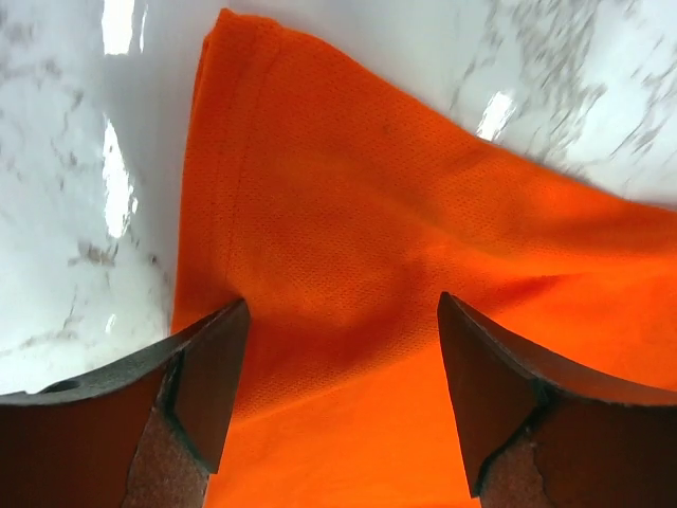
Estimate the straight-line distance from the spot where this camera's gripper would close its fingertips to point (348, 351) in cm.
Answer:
2.2

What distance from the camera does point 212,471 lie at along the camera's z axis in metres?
0.111

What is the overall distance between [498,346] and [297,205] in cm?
7.1

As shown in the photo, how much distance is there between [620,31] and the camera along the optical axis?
0.129 m

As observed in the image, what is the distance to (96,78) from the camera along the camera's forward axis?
0.332 ft

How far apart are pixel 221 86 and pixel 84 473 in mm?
91

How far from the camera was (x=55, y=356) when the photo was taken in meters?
0.142

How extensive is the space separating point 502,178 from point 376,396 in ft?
0.351

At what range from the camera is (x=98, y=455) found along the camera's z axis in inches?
2.40

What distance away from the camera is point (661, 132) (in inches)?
6.11

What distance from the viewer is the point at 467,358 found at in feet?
0.373

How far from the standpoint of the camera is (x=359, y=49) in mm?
113

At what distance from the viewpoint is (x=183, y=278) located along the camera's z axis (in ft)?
0.442

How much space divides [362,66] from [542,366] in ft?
0.291

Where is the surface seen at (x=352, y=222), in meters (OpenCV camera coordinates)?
(0.003, -0.011, 0.138)

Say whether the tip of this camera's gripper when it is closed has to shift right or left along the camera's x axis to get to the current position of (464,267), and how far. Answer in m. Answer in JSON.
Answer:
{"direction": "right", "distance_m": 0.048}

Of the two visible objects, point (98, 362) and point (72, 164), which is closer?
point (72, 164)

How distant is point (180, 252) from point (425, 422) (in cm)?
14.2

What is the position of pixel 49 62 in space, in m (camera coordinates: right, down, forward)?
(-0.070, -0.046, 0.097)

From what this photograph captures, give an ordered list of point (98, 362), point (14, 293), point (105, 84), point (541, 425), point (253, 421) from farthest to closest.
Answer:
1. point (253, 421)
2. point (98, 362)
3. point (14, 293)
4. point (105, 84)
5. point (541, 425)

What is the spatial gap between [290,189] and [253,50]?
40 millimetres

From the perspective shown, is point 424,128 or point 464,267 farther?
point 464,267

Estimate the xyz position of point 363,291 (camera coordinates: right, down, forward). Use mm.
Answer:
(7, 13, 152)

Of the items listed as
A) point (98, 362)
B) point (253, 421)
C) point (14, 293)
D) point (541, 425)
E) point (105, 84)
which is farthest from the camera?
point (253, 421)

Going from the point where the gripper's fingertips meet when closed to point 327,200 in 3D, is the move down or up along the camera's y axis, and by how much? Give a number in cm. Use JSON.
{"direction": "up", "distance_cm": 3.6}

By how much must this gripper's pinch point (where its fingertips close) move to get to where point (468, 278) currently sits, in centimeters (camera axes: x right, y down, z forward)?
(5.0, -0.9, 1.3)

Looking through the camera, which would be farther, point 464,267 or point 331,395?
point 331,395
